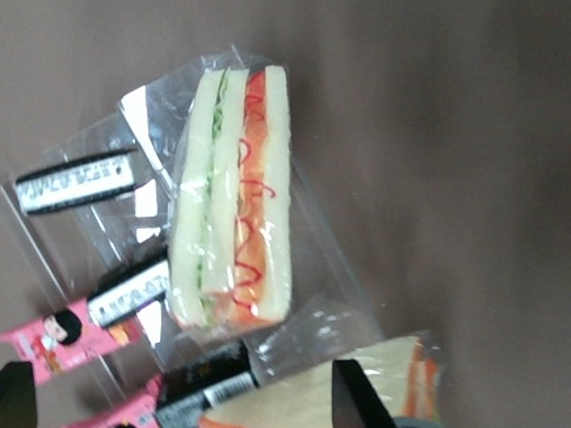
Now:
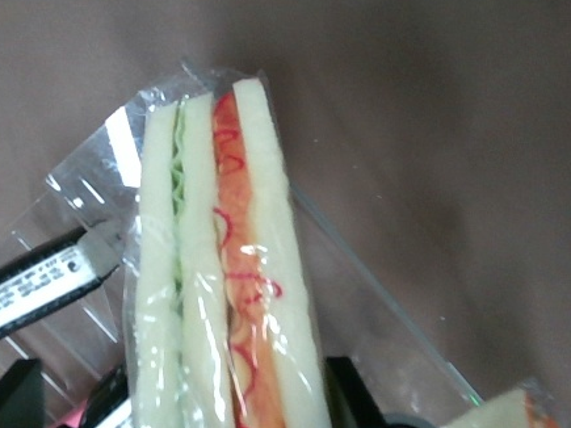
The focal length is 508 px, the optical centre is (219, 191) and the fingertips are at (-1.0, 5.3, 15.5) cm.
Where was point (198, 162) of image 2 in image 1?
[233, 111]
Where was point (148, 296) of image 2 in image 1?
[190, 178]
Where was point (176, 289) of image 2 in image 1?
[207, 181]
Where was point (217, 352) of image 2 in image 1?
[230, 218]
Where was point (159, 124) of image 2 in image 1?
[209, 81]
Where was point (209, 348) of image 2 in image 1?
[226, 214]
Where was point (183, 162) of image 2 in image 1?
[222, 108]
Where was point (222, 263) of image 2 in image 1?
[240, 172]
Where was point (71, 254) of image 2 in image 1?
[120, 161]
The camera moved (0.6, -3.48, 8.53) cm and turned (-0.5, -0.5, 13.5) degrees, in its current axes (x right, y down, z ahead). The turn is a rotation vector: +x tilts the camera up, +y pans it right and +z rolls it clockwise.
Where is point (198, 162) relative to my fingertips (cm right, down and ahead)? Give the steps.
In image 1: (233, 111)
Lens distortion: small
Corrected for the turn = (233, 111) rotated by (0.5, 0.5, -13.5) degrees = (218, 105)
Parallax in y = 105 - 162 = -57 px
Pixels from centre = 105 - 191 = -86 px
Depth = (focal length · move down - pixels from centre · move ahead) / parallax = (508 · (-3.48) - (-86) · 8.53) / (-57) = (-1767.84 - (-733.58)) / (-57) = -1034.26 / (-57) = 18.1 cm
Right of the camera = (x - centre x) · depth / focal length = (198 - 219) · 18.1 / 508 = -0.7 cm
Down from the camera = (y - centre y) · depth / focal length = (162 - 191) · 18.1 / 508 = -1.0 cm
From the fingertips = (right, down, depth) - fingertips = (-0.7, -1.0, 18.1) - (-1.0, 5.3, 15.5) = (0.3, -6.3, 2.6) cm
Between the fingers? no
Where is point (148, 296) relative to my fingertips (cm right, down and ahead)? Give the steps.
In image 1: (190, 178)
Lens distortion: small
Corrected for the turn = (190, 178) rotated by (0.5, 0.5, -13.5) degrees = (192, 180)
Parallax in y = 180 - 296 = -116 px
Pixels from centre = 180 - 191 = -11 px
Depth = (focal length · move down - pixels from centre · move ahead) / parallax = (508 · (-3.48) - (-11) · 8.53) / (-116) = (-1767.84 - (-93.83)) / (-116) = -1674.01 / (-116) = 14.4 cm
Right of the camera = (x - centre x) · depth / focal length = (148 - 219) · 14.4 / 508 = -2.0 cm
Down from the camera = (y - centre y) · depth / focal length = (296 - 191) · 14.4 / 508 = 3.0 cm
From the fingertips = (right, down, depth) - fingertips = (-2.0, 3.0, 14.4) - (-1.0, 5.3, 15.5) = (-1.0, -2.3, -1.1) cm
Between the fingers? no
